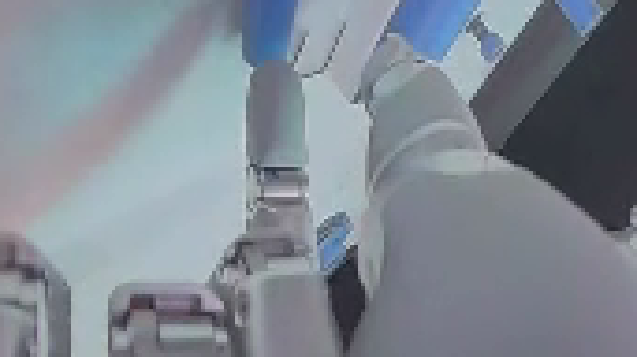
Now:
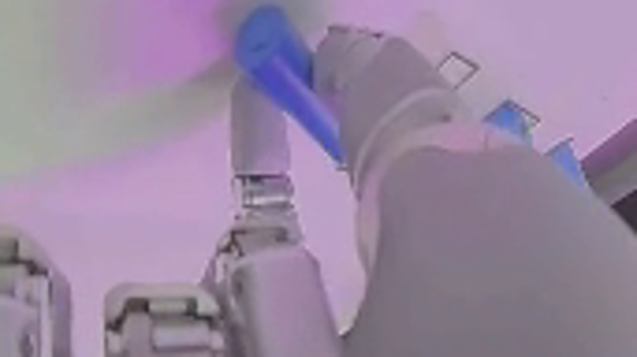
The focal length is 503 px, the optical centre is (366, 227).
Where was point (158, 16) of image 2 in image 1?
[28, 38]
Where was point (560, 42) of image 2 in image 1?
out of view
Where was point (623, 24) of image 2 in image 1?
out of view
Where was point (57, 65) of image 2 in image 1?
out of view
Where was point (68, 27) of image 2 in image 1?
out of view
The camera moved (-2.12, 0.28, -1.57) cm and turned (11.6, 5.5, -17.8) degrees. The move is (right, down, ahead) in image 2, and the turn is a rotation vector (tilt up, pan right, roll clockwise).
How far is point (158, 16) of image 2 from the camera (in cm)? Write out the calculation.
Match in image 1: (28, 38)
Lens distortion: too large to triangulate
Depth ≈ 10.3 cm
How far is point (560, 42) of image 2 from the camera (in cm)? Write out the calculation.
Match in image 1: out of view, so can't triangulate
Depth ≈ 19.6 cm
